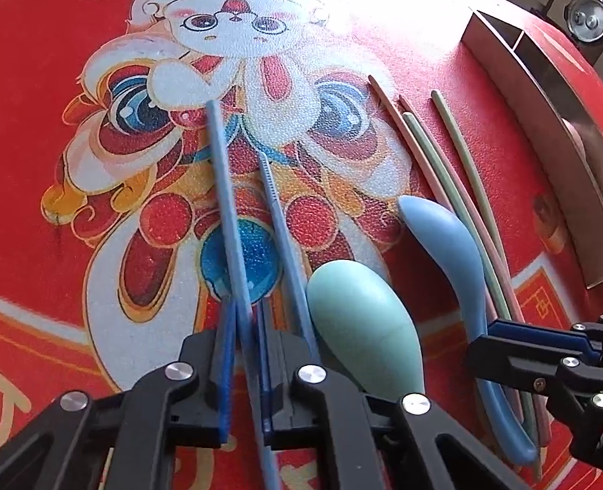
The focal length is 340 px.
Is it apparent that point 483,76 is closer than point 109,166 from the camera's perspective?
No

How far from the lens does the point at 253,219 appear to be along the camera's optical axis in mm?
151

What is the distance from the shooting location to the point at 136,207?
141mm

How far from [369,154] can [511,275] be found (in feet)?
0.35

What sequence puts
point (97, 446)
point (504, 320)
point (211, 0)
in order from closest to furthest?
point (97, 446)
point (504, 320)
point (211, 0)

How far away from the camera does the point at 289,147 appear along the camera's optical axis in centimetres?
17.3

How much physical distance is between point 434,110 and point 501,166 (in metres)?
0.06

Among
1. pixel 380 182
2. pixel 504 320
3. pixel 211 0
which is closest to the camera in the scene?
pixel 504 320

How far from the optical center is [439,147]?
0.19 meters

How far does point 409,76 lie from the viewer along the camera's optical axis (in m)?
0.23

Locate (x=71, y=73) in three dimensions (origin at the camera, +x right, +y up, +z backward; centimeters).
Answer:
(-15.1, 11.5, -17.0)

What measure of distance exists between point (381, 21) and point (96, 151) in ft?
0.89

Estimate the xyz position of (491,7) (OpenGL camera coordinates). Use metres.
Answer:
(0.340, 0.374, -0.399)

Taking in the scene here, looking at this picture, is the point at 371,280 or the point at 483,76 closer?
the point at 371,280

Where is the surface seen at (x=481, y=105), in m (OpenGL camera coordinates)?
(0.151, 0.107, -0.234)

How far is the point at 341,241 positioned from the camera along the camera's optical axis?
155 millimetres

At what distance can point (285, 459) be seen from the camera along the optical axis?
11.2cm

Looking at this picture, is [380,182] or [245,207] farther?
[380,182]

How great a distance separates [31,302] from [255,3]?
0.28 meters

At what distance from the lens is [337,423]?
6.7cm

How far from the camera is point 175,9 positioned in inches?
8.61

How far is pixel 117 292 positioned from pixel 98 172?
2.55 inches

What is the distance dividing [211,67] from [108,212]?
0.384ft
